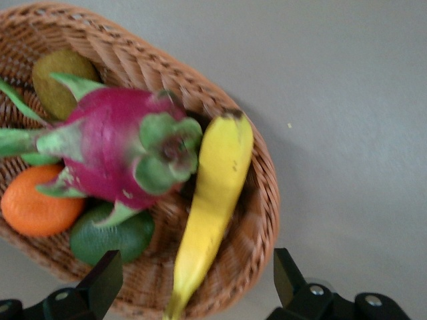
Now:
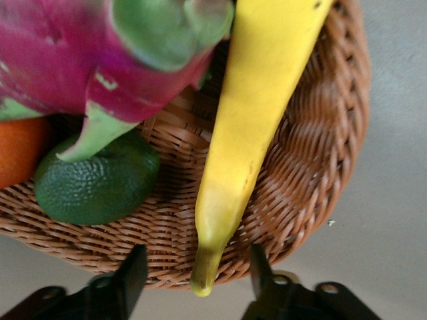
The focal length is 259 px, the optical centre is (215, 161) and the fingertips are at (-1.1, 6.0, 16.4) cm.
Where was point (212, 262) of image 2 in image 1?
[180, 303]
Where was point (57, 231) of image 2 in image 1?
[77, 269]
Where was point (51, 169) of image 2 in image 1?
[85, 227]
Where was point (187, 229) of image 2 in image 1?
[169, 277]
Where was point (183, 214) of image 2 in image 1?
[168, 266]
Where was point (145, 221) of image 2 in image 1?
[140, 269]
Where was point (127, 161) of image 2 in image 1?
[133, 226]
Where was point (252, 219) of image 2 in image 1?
[213, 273]
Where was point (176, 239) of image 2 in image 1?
[160, 284]
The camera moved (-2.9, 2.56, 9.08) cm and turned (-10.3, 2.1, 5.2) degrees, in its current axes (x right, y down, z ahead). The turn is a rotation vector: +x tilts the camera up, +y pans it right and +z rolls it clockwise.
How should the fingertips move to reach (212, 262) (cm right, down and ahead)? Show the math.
Match in image 1: (180, 303)
Lens distortion: small
Corrected for the turn = (180, 303) rotated by (10.3, -2.1, -5.2) degrees = (183, 251)
Disparity in x = 183 - 212 = -29 px
Pixels from centre = 183 - 215 = -32 px
Depth = (focal length * move right - pixels from centre * move ahead) / disparity = (259 * (-2.9) - (-32) * 9.08) / (-29) = (-751.1 - (-290.56)) / (-29) = -460.54 / (-29) = 15.9 cm
Right of the camera = (x - centre x) * depth / focal length = (212 - 215) * 15.9 / 259 = -0.2 cm
Down from the camera = (y - centre y) * depth / focal length = (262 - 161) * 15.9 / 259 = 6.2 cm
Offset = (right, down, depth) - fingertips = (-0.2, 6.2, 15.9) - (-1.1, 6.0, 16.4) = (0.9, 0.2, -0.5) cm
If I closed now, would that point be between the fingertips? yes
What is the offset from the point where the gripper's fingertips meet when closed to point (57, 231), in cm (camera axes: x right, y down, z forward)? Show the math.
Match in image 1: (77, 269)
Lens distortion: small
Corrected for the turn = (77, 269) rotated by (10.3, -2.1, -5.2) degrees = (81, 231)
Disparity in x = 81 - 57 = 24 px
Pixels from centre = 81 - 215 = -134 px
Depth = (focal length * move right - pixels from centre * move ahead) / disparity = (259 * (-2.9) - (-134) * 9.08) / 24 = (-751.1 - (-1216.72)) / 24 = 465.62 / 24 = 19.4 cm
Right of the camera = (x - centre x) * depth / focal length = (57 - 215) * 19.4 / 259 = -11.8 cm
Down from the camera = (y - centre y) * depth / focal length = (231 - 161) * 19.4 / 259 = 5.2 cm
Offset = (right, down, depth) - fingertips = (-11.8, 5.2, 19.4) - (-1.1, 6.0, 16.4) = (-10.7, -0.8, 3.0) cm
If I closed now, would that point be between the fingertips? no
